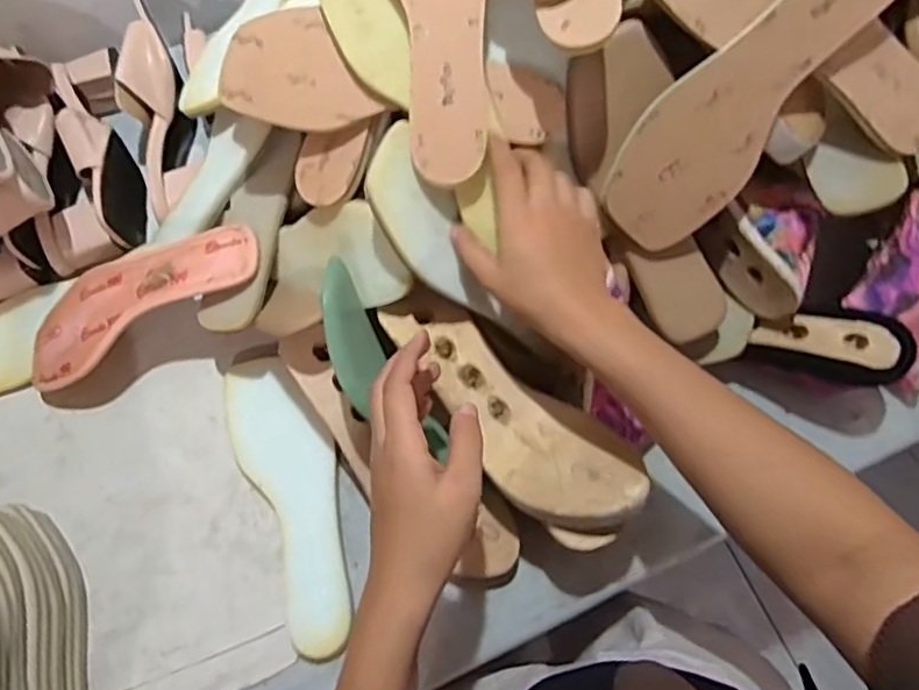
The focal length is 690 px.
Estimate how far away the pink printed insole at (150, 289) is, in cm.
57.8
